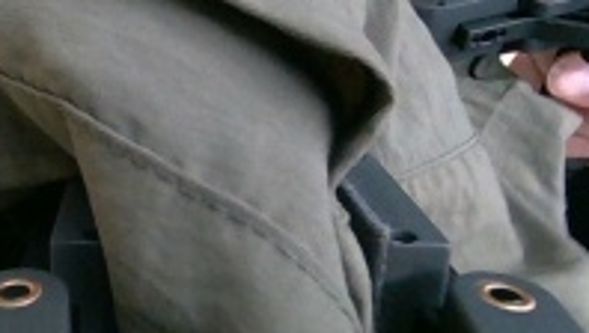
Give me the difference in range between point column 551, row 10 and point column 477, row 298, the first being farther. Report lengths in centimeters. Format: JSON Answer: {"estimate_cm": 15.1}
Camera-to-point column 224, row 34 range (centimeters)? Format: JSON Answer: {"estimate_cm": 8.4}
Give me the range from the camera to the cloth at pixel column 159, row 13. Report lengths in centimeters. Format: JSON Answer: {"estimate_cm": 8.1}
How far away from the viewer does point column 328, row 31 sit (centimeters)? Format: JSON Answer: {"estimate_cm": 8.5}
